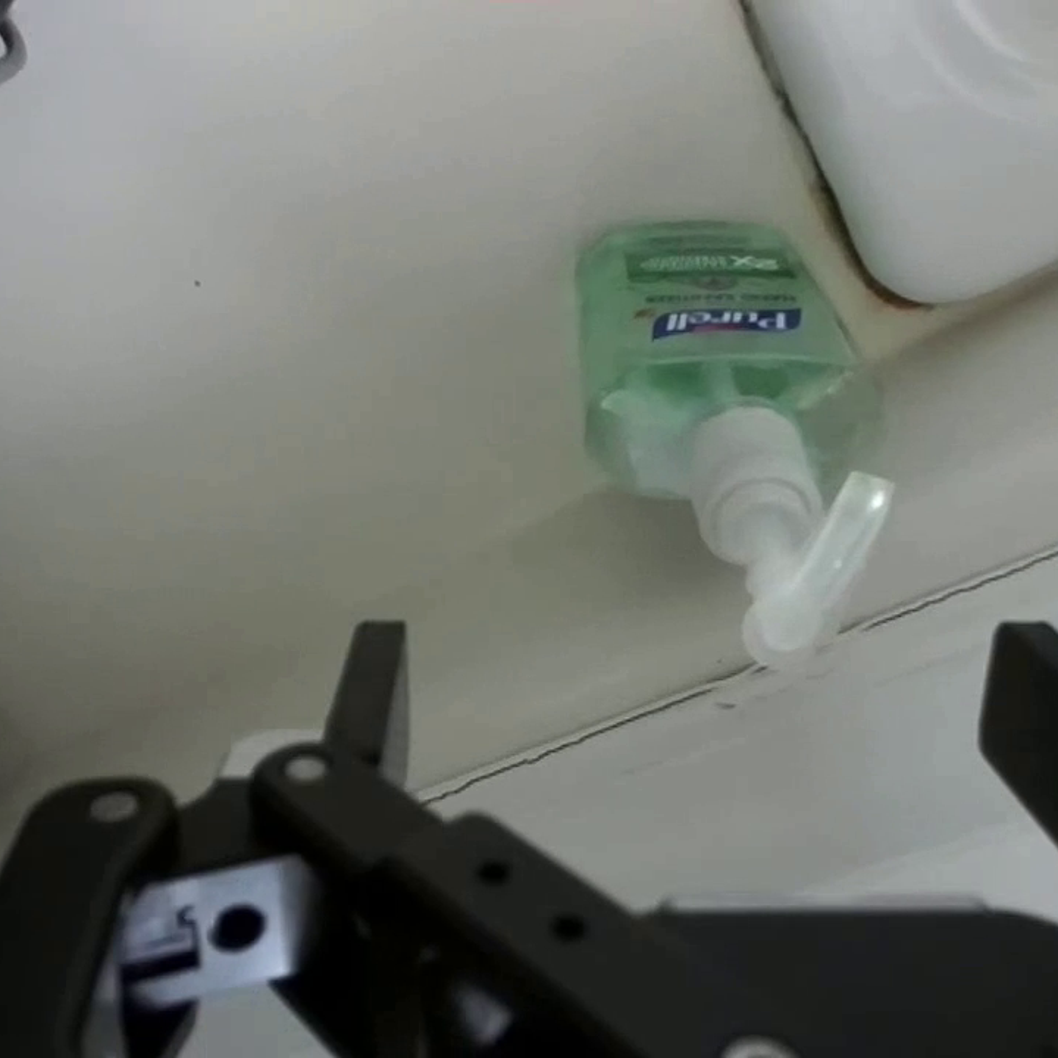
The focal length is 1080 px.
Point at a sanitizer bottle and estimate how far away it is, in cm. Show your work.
Pixel: (733, 401)
Endpoints: (640, 492), (850, 350)
Size in the image = sqrt((850 - 640)^2 + (492 - 350)^2) = 254 px
True size: about 6.0 cm
Distance from the camera = focal length * true size / size in the image = 1080 * 6.0 / 254 = 25.5 cm
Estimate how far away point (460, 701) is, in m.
0.37
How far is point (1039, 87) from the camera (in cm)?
29.7
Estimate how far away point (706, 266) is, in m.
0.30
